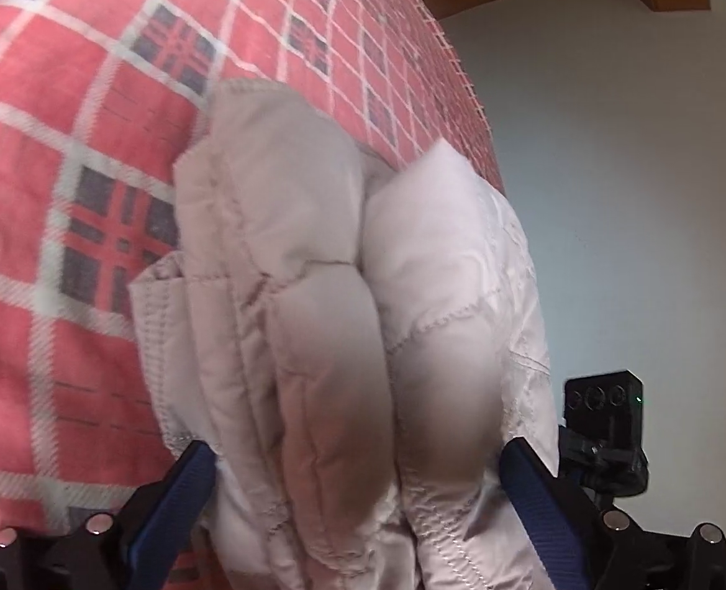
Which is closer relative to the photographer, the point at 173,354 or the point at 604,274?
the point at 173,354

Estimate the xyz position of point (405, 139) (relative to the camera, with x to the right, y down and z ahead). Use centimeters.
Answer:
(3.9, -14.5, 33.2)

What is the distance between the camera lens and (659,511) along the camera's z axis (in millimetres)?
785

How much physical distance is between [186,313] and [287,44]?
194 mm

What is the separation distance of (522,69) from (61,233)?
2.18 metres

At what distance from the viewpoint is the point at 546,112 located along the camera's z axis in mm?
1492

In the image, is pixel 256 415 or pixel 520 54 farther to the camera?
pixel 520 54

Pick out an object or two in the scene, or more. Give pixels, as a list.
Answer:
- bed (17, 286)

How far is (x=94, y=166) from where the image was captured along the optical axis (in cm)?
9.2

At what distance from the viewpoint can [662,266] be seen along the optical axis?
3.388 ft

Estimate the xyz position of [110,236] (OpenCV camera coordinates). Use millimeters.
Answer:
(-75, -19, 95)

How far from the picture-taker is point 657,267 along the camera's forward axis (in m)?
1.04

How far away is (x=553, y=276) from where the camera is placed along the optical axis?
4.200ft

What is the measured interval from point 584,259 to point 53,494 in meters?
1.48

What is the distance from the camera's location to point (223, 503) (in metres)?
0.09

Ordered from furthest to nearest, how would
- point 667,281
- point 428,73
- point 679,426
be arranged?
point 667,281
point 679,426
point 428,73

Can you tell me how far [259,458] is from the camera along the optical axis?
82mm

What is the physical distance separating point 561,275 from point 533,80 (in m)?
1.09
